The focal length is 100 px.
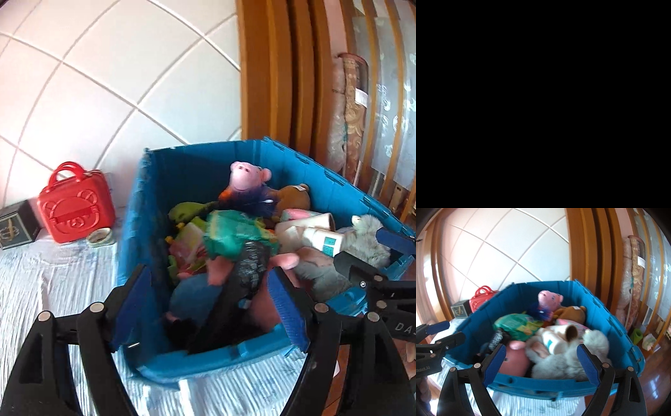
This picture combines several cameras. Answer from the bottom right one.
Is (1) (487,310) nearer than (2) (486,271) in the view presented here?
Yes

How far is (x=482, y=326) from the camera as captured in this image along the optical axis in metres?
0.28

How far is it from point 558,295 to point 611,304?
67.2 centimetres

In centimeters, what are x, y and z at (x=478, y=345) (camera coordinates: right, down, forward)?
(-19.6, 8.5, 24.7)

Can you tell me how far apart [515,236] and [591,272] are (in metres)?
0.68

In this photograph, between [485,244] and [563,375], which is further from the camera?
[485,244]

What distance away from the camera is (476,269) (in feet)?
2.35

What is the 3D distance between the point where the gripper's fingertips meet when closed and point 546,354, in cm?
5.4

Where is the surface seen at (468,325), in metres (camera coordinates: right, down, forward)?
(-0.206, 0.024, 0.220)

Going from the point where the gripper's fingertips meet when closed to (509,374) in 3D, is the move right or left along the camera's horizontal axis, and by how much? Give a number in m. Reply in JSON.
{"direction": "left", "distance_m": 0.058}

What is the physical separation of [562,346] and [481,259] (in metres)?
0.98

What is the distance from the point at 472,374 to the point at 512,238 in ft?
2.96

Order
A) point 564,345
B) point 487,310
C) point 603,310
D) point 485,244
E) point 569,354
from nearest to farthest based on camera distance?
point 569,354
point 564,345
point 603,310
point 487,310
point 485,244

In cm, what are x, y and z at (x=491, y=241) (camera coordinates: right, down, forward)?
(-44.2, -66.6, 58.8)

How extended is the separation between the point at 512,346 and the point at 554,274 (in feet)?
2.43

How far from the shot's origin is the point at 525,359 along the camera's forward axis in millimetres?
176

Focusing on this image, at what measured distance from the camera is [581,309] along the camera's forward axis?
332 mm

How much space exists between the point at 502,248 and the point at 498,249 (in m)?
0.04

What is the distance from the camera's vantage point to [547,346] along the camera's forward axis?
0.17m

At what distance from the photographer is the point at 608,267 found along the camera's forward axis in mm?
565

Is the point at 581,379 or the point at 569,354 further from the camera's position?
the point at 569,354

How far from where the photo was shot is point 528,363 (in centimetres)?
18.0

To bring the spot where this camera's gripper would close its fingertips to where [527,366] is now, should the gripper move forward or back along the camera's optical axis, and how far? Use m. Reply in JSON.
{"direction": "forward", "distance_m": 0.047}

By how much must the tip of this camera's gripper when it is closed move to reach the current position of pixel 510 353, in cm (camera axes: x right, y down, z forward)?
(-5.9, 3.3, 4.0)

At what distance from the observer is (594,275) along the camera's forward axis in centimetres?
61.2

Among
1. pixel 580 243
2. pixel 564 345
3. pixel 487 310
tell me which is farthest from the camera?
pixel 580 243

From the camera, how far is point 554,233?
1.890 feet
